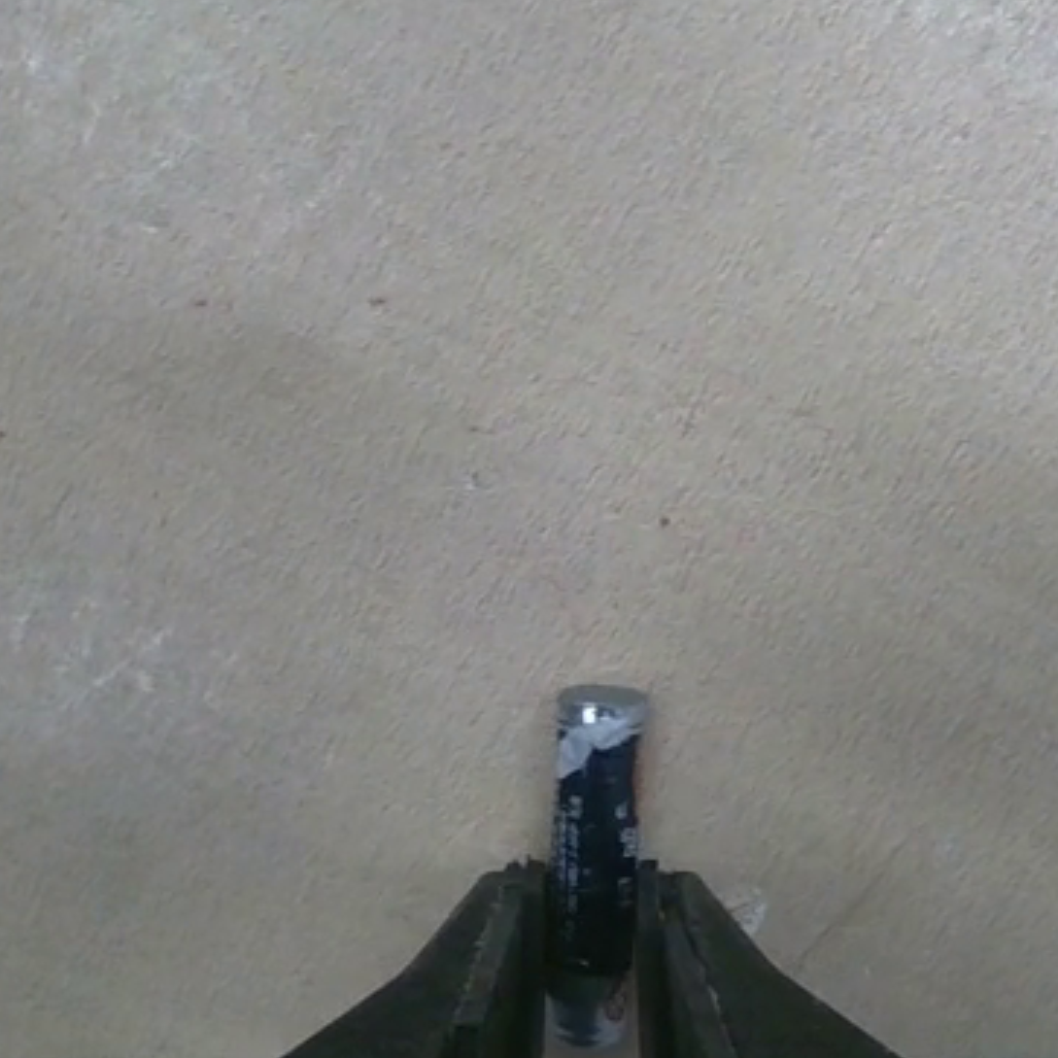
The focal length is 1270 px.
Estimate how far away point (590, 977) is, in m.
0.151
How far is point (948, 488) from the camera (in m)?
0.145
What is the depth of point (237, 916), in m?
0.154
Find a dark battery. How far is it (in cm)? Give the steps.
Pixel: (607, 712)
Endpoints: (588, 1047), (604, 686)
Size in the image = √((604 − 588)² + (1047 − 686)²) = 361 px
Actual size ≈ 4.4 cm
Distance = focal length × actual size / size in the image = 1270 × 4.4 / 361 = 15.5 cm
